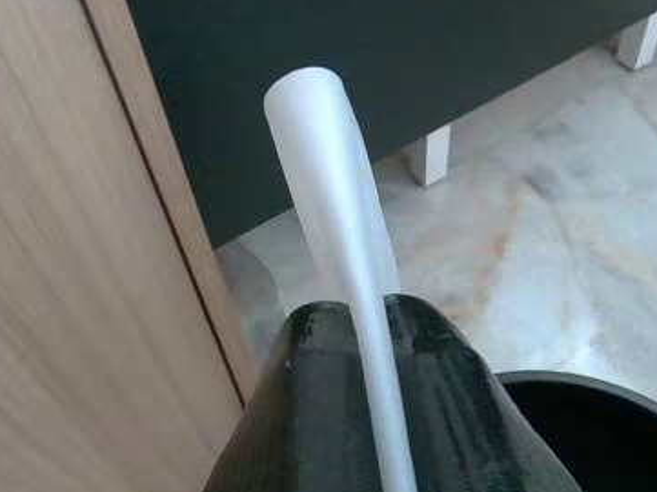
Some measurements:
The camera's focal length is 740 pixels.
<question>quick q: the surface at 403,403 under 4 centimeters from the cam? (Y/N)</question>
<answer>N</answer>
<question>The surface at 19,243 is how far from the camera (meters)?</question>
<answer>0.347</answer>
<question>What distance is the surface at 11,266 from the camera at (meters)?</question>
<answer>0.354</answer>
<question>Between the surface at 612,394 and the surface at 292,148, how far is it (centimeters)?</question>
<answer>46.5</answer>
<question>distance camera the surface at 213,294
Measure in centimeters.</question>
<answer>45.9</answer>
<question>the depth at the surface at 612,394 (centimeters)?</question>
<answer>50.8</answer>
